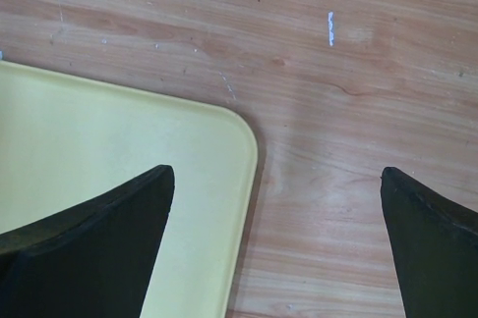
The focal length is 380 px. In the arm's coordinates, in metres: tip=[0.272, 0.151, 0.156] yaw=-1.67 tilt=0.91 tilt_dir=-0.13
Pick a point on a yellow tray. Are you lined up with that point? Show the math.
Yellow tray: pixel (64, 138)
Where the gripper would land if it went straight down: (276, 160)
Error right in the image ≈ -0.158 m
Error up in the image ≈ 0.016 m
Image right, in the arm's axes = (cos(yaw), sin(yaw)) = (cos(-1.67), sin(-1.67)) = (-0.099, -0.995)
Image up, in the arm's axes = (-sin(yaw), cos(yaw)) = (0.995, -0.099)
Move = error right × image right + error up × image up = -0.158 × (-0.099, -0.995) + 0.016 × (0.995, -0.099) = (0.032, 0.156) m
Target = tip + move = (0.272, 0.151) + (0.032, 0.156) = (0.304, 0.307) m
Distance to move = √(0.032² + 0.156²) = 0.159 m
Lined up (within 0.02 m)? 0.159 ≥ 0.02, so no
